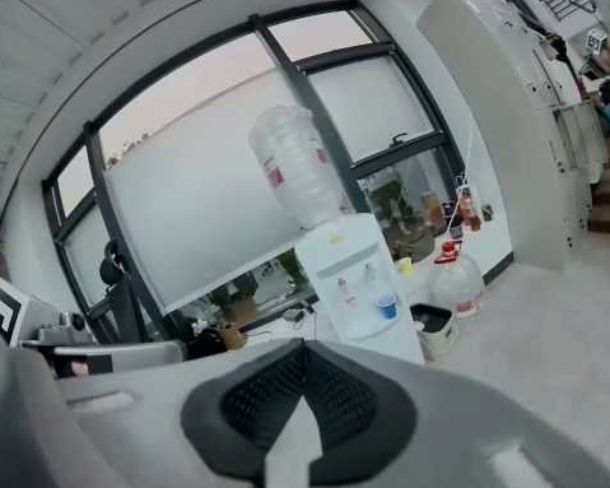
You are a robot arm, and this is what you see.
depth of point (157, 274) - 1263 millimeters
Euclidean point (172, 258)–point (397, 75) - 2263 millimeters
closest to lens, point (397, 75) or point (431, 286) - point (431, 286)
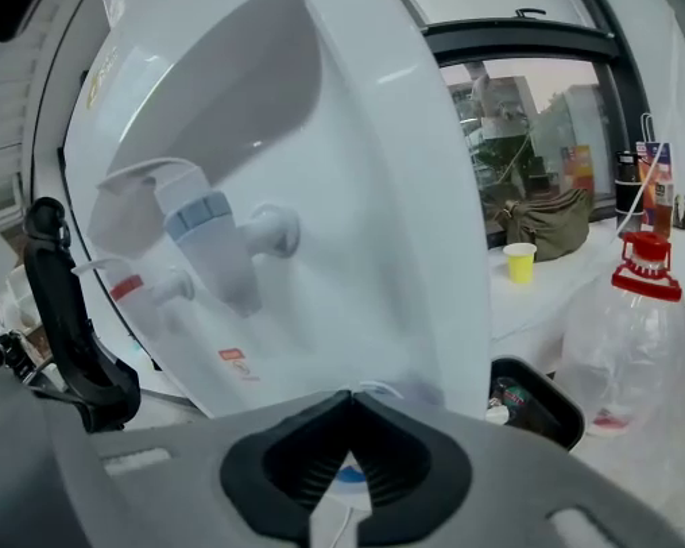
depth of point (302, 266) - 117 millimeters
Euclidean point (201, 247)–point (521, 190) - 941 millimeters
closest to lens, point (521, 190) or point (216, 274) - point (216, 274)
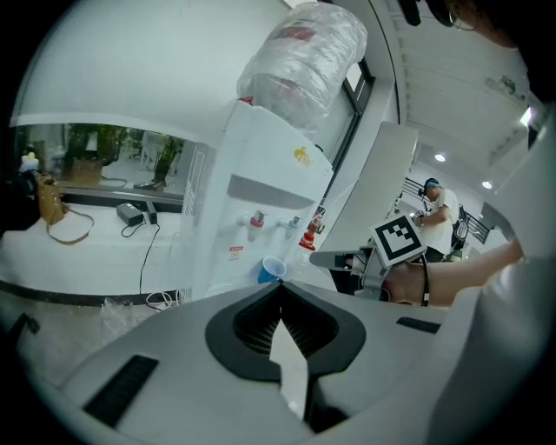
depth of point (310, 194) - 314 millimeters
Euclidean point (371, 287)–point (203, 259) - 281 millimeters
closest to lens, point (353, 225) or point (203, 259) - point (203, 259)
